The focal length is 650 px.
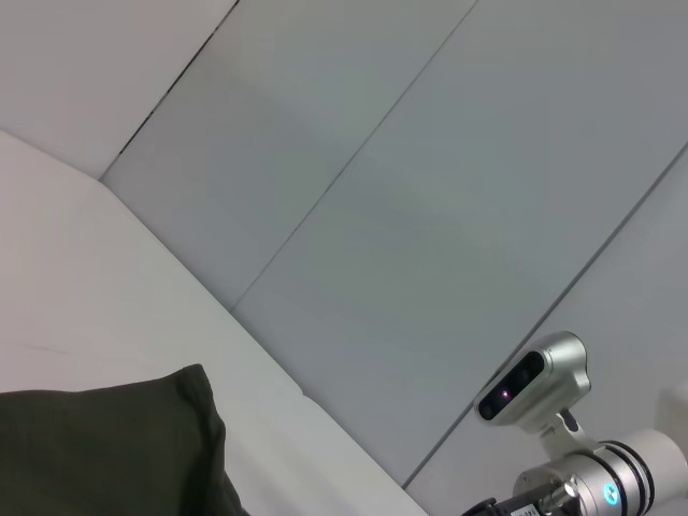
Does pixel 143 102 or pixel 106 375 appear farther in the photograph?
pixel 143 102

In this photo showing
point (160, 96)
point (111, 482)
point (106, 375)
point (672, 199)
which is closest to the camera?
point (111, 482)

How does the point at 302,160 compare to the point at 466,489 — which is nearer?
the point at 466,489

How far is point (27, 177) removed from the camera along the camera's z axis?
0.886 meters

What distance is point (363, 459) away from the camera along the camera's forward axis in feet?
2.823

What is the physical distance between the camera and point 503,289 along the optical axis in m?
0.891

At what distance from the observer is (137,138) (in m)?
1.184

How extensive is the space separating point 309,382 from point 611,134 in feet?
1.775

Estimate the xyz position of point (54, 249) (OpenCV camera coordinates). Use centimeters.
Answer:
(-30.8, -1.4, 72.0)

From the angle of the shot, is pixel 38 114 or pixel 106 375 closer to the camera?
pixel 106 375

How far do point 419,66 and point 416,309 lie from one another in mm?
378

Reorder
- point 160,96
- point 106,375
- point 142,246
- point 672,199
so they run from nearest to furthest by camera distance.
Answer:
point 106,375
point 672,199
point 142,246
point 160,96

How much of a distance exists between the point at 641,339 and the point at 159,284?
2.053ft

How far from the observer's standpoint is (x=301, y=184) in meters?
1.047

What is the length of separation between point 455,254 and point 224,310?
0.370 m

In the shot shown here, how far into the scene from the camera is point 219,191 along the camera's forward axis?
1102 mm

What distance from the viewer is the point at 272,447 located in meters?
0.665

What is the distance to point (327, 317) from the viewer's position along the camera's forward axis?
0.977 meters

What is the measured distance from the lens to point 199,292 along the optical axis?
1.012 metres

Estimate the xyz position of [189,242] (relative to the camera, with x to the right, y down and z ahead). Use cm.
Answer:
(-24.7, -3.4, 110.2)

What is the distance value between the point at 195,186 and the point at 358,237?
12.56 inches

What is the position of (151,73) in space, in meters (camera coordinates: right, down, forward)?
(-0.319, -0.325, 1.133)

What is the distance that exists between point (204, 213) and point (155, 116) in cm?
22.0
